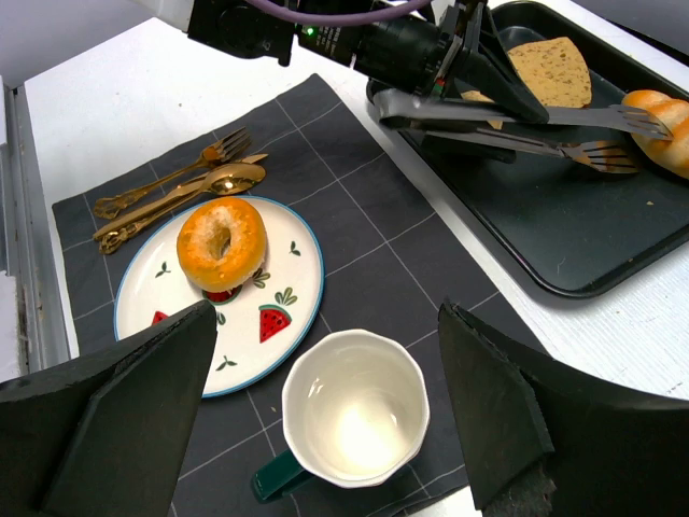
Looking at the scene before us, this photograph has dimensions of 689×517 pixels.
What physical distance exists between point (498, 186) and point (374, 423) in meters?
0.257

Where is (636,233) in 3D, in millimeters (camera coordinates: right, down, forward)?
(254, -28, 363)

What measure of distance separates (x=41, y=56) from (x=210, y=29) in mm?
593

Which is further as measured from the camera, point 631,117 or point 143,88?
point 143,88

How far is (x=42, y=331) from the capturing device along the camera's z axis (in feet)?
1.440

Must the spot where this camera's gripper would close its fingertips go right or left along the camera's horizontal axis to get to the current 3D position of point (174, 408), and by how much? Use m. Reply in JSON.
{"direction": "left", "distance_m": 0.039}

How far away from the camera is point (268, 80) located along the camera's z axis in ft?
1.830

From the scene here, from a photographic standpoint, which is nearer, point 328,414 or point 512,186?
point 328,414

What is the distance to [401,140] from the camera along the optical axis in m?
0.462

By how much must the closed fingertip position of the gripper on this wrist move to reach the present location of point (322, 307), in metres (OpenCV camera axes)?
(-0.014, 0.022, 0.234)

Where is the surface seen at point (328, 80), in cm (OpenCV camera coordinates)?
(-2.0, -23.4, 53.3)

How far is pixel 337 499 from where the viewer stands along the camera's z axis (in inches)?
12.01

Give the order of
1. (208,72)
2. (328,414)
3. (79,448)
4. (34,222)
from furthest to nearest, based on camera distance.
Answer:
(208,72) > (34,222) > (328,414) > (79,448)

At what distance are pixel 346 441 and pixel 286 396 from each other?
59 millimetres

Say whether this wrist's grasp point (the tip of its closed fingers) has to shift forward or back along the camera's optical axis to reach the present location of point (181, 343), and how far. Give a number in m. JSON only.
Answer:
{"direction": "back", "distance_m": 0.033}

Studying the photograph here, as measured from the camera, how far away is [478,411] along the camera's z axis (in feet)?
0.348

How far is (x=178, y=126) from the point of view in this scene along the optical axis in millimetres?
546

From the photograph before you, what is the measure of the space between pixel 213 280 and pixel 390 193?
193mm

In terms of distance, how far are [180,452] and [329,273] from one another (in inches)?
11.35

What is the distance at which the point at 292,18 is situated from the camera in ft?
0.996

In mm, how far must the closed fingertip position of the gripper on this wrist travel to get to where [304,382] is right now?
117

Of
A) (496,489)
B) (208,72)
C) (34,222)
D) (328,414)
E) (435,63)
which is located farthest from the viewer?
(208,72)

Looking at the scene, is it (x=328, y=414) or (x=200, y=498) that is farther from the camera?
(x=200, y=498)

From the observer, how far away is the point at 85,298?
1.438 ft

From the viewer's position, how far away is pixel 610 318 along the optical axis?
33.5cm

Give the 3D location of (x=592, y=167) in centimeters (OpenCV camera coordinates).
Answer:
(22.7, -8.9, 38.3)

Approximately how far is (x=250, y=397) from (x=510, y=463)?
0.301 m
